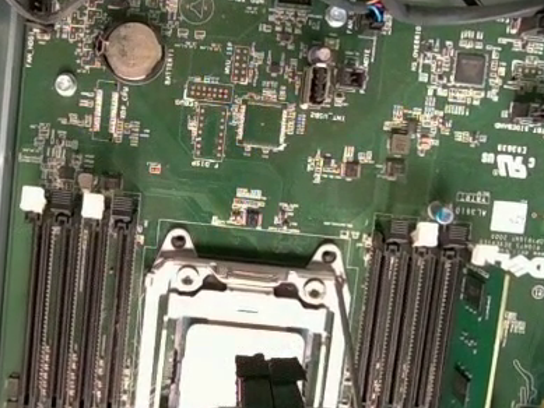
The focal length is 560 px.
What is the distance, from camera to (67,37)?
0.190 meters

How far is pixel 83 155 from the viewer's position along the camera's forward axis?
0.197 m

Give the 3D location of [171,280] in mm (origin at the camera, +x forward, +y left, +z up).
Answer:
(201, 37, -27)

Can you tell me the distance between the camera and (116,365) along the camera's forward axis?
0.206 metres

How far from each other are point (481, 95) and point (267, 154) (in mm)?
82

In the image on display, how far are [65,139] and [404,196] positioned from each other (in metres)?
0.127

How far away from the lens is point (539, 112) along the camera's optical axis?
0.203 m

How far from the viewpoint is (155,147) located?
0.199 m

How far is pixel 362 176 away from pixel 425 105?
3.5 centimetres

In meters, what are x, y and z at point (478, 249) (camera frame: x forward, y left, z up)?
(0.196, -0.071, -0.015)

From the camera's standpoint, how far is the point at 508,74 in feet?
0.679

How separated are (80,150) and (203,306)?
2.84 inches

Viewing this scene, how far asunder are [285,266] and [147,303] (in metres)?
0.053

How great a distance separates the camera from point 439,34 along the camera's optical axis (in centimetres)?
20.3

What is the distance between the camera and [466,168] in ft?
0.690

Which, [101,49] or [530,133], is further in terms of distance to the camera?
[530,133]

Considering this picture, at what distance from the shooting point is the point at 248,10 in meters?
0.195

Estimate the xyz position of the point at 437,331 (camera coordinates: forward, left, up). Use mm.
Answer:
(216, -62, -48)

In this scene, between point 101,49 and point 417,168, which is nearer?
point 101,49

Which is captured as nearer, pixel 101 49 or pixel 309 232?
pixel 101 49
